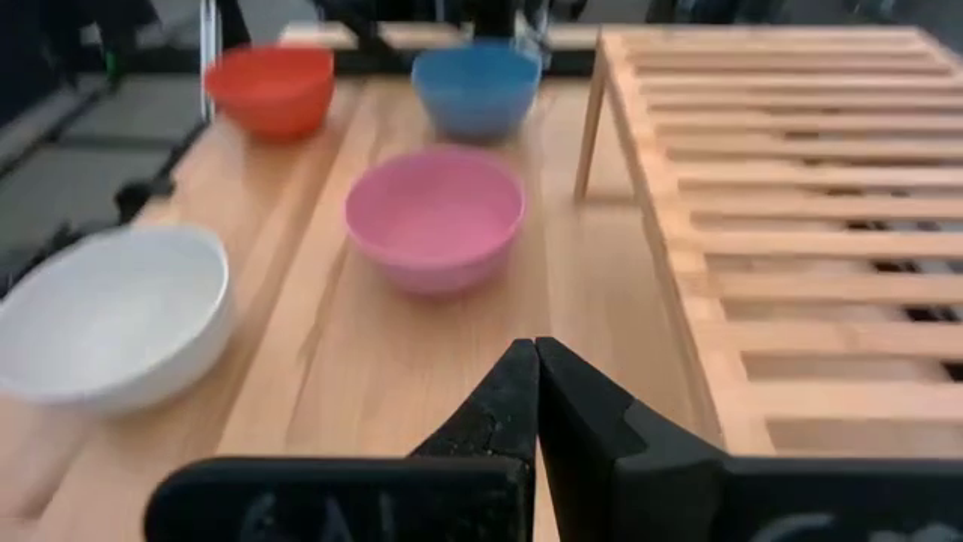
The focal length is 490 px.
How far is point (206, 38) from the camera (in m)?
0.625
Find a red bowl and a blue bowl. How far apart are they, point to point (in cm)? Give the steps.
Red bowl: pixel (268, 83), depth ~ 60.9 cm
Blue bowl: pixel (476, 80), depth ~ 59.8 cm
Offset in the image plane ~ 26.3 cm
Depth offset = 60.9 - 59.8 = 1.1 cm
Distance = sqrt(offset in the image plane**2 + depth offset**2) = sqrt(26.3**2 + 1.1**2) = 26.3 cm
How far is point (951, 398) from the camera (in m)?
0.167
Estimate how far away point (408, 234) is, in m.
0.461
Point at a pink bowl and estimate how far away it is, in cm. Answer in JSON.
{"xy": [437, 204], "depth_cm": 46.5}
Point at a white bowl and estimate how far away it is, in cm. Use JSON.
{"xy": [115, 316], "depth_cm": 37.8}
